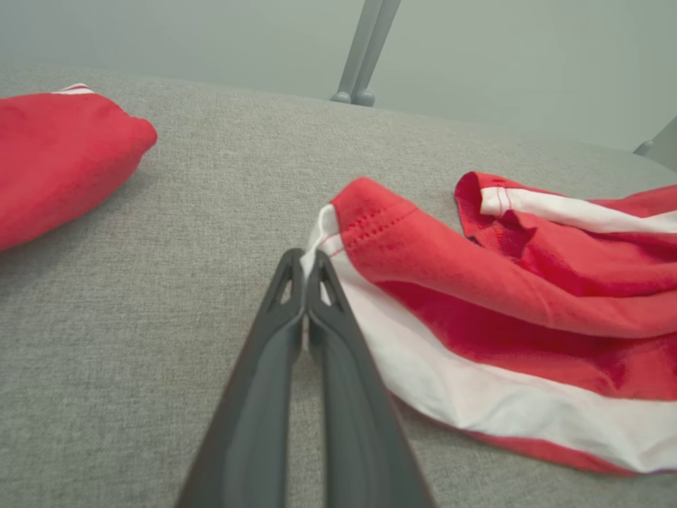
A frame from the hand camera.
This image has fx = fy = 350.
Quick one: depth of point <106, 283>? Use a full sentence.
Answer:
Point <106, 283> appears at a camera distance of 13.1 cm.
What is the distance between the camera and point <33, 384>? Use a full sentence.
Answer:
In camera coordinates, point <33, 384> has a depth of 10.2 cm.
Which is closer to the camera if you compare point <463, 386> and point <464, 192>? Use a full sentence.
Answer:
Of the two, point <463, 386> and point <464, 192>, the one nearest the camera is point <463, 386>.
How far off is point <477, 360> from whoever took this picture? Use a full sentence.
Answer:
From the viewpoint of this photo, point <477, 360> is 15.2 cm away.
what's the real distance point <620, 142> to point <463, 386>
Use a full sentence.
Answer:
A straight line from point <620, 142> to point <463, 386> would be 113.8 cm long.
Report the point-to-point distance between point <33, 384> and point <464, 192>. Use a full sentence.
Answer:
distance from point <33, 384> to point <464, 192> is roughly 24.9 cm
